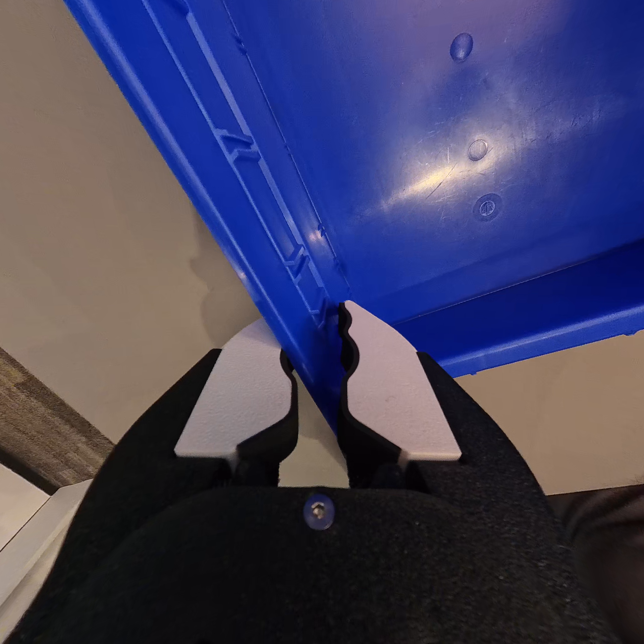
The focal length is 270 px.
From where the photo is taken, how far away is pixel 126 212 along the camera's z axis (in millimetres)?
177

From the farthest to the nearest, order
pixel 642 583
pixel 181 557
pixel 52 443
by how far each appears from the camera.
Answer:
1. pixel 52 443
2. pixel 642 583
3. pixel 181 557

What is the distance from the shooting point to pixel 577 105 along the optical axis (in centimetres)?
12.8

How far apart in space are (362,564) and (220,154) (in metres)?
0.107

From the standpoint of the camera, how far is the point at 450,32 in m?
0.119

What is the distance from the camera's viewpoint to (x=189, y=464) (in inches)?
2.37

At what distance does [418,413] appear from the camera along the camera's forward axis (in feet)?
0.240

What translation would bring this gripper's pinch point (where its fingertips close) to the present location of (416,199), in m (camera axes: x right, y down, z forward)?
(0.054, -0.061, 0.008)

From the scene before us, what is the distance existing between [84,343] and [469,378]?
329 mm

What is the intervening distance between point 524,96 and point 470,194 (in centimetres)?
4.4

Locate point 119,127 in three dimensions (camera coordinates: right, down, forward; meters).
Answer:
(-0.115, -0.110, 0.153)

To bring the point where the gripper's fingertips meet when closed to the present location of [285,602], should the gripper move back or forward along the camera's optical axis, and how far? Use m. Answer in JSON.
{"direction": "back", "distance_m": 0.105}

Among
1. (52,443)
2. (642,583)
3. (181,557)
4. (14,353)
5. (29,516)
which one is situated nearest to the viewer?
(181,557)

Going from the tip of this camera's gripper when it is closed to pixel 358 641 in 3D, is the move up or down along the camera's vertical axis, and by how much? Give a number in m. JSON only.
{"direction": "down", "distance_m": 0.051}

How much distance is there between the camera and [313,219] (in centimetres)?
14.9

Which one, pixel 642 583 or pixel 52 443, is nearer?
pixel 642 583

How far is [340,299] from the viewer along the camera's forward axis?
15.5 centimetres

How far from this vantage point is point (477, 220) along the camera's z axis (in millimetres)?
155

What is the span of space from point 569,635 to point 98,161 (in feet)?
0.832

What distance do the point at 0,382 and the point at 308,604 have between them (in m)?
2.129

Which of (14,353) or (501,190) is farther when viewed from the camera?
(14,353)

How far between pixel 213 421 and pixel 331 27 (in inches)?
6.60

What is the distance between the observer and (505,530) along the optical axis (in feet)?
0.166

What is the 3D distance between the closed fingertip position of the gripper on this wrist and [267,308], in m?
0.057

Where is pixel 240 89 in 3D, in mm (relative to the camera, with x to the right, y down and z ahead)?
(-33, -93, 109)

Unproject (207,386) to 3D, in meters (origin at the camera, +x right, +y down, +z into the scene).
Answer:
(-0.034, 0.019, 0.079)

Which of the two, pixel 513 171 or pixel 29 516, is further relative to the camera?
pixel 29 516
